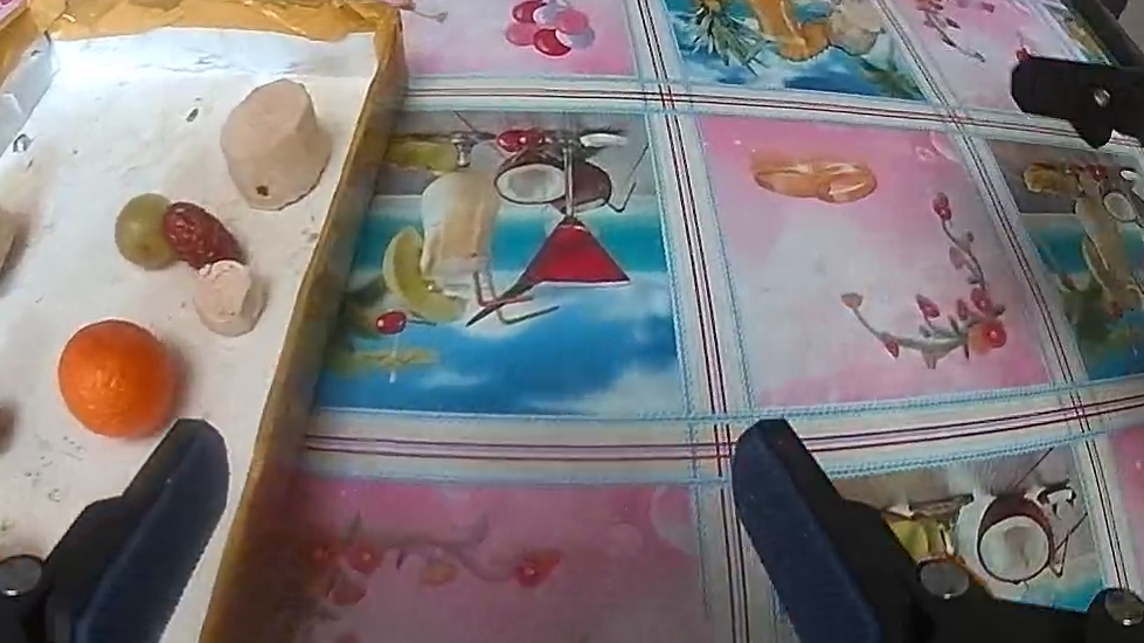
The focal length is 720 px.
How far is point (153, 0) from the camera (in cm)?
27.5
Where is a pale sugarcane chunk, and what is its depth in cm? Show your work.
Location: (277, 150)
Edge pixels: (228, 166), (319, 125)
Size in pixels = sqrt((319 - 228)^2 + (166 - 125)^2) = 100 px
Real size ≈ 3.4 cm
Distance = focal length * real size / size in pixels = 720 * 3.4 / 100 = 24.5 cm
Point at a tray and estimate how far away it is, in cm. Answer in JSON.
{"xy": [89, 103], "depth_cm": 28.8}
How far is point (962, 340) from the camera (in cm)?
20.7
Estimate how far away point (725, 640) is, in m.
0.15
